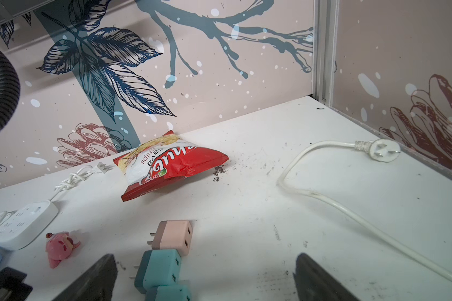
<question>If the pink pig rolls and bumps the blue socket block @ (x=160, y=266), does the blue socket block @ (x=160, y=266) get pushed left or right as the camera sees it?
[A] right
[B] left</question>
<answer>[A] right</answer>
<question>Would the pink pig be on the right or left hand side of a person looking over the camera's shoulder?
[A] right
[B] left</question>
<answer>[B] left</answer>
